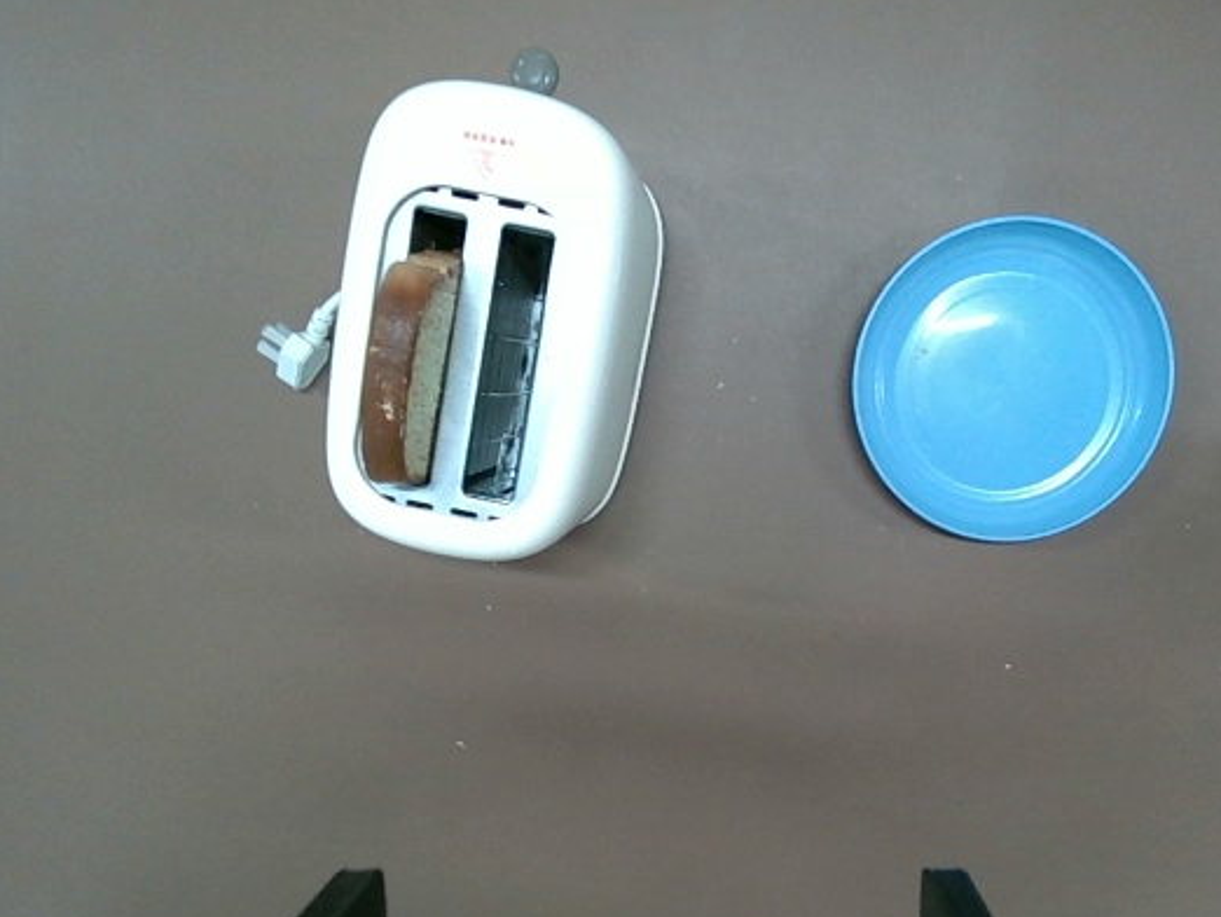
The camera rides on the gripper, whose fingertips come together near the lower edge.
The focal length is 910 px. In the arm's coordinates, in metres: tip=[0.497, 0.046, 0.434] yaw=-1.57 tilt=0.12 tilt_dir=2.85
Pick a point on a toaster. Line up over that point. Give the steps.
Toaster: pixel (497, 174)
Spot straight below the gripper: (721, 504)
Offset right in the picture ≈ -0.093 m
Offset up in the picture ≈ 0.178 m
Picture right, in the arm's axes = (cos(yaw), sin(yaw)) = (cos(-1.57), sin(-1.57)) = (0.001, -1.000)
Picture up, in the arm's axes = (-sin(yaw), cos(yaw)) = (1.000, 0.001)
Move = offset right × picture right + offset up × picture up = -0.093 × (0.001, -1.000) + 0.178 × (1.000, 0.001) = (0.178, 0.093) m
Goal = tip + move = (0.497, 0.046) + (0.178, 0.093) = (0.675, 0.139) m
Distance to move = √(0.178² + 0.093²) = 0.201 m
Lined up before moving (within 0.02 m)? 0.201 ≥ 0.02, so no
